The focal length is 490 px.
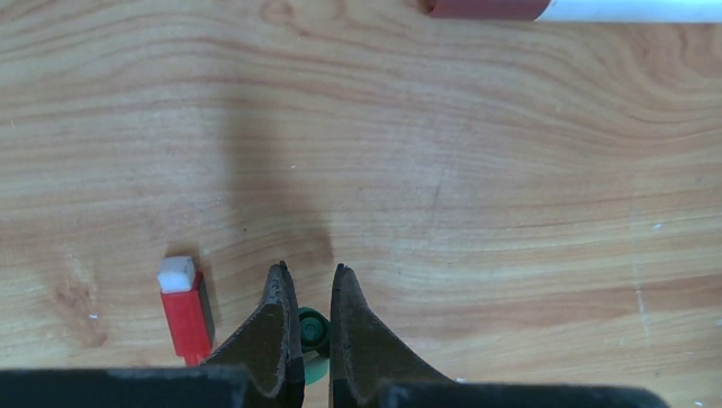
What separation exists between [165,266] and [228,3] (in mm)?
80

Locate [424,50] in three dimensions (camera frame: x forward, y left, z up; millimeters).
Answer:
(143, -18, 44)

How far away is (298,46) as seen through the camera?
0.136 meters

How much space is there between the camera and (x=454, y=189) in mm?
159

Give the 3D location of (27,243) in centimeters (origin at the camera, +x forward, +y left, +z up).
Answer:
(14.2, 10.3, -1.2)

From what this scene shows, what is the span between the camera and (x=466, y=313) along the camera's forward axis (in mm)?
177

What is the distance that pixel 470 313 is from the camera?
0.177 m

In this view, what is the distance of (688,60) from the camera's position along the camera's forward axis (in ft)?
0.516

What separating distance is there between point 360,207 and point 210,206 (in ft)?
0.154

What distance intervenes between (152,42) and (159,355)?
10.4cm

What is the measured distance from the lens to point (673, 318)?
0.632ft

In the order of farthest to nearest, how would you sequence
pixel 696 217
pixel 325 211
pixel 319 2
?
pixel 696 217, pixel 325 211, pixel 319 2

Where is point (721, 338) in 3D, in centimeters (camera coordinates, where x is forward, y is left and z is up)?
(20.0, -14.2, -5.4)

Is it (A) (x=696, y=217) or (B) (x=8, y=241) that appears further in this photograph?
(A) (x=696, y=217)

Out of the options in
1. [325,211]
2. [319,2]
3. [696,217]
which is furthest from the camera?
[696,217]

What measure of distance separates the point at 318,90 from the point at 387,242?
5.4 centimetres

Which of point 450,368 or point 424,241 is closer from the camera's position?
point 424,241

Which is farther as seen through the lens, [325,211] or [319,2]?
[325,211]

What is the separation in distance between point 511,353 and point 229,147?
5.03 inches

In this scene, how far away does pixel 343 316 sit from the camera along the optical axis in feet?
0.330

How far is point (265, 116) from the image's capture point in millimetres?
141

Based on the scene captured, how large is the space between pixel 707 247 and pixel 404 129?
12.3 centimetres

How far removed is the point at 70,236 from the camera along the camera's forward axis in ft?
0.470
